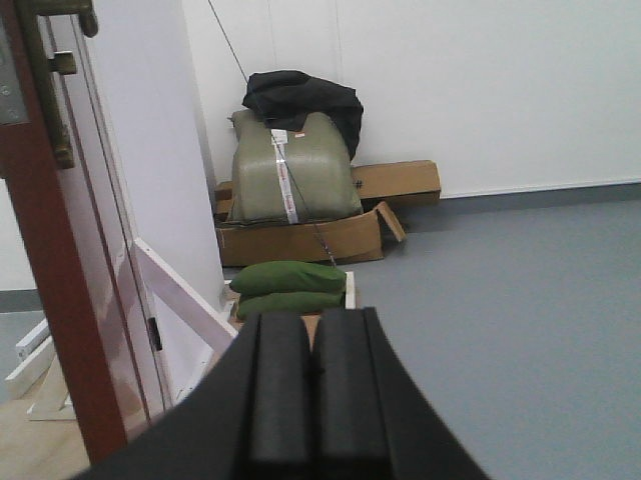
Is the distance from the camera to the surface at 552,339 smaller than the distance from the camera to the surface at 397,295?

Yes.

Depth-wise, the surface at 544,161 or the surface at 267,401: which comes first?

The surface at 267,401.

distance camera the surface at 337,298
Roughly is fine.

Approximately 198 cm.

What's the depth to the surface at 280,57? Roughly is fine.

Approximately 273 cm.

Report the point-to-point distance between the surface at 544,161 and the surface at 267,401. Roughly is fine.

Approximately 307 cm.

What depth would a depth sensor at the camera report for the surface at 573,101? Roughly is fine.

Approximately 269 cm.

